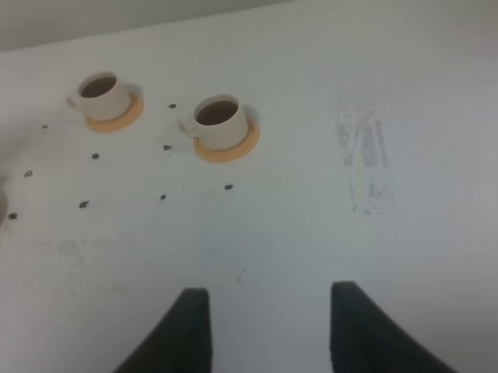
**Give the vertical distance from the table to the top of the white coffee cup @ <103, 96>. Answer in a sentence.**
Its top is 4.7 centimeters up.

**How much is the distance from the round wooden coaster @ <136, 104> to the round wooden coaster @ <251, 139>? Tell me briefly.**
Approximately 17.5 centimeters.

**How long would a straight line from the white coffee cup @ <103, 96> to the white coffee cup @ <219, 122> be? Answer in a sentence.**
I'd say 14.7 centimeters.

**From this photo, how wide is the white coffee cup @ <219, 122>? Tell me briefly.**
Around 5.8 centimeters across.

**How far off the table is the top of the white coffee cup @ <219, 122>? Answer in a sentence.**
It reaches 4.6 centimeters.

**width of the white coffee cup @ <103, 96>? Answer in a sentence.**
It's about 6.0 centimeters across.

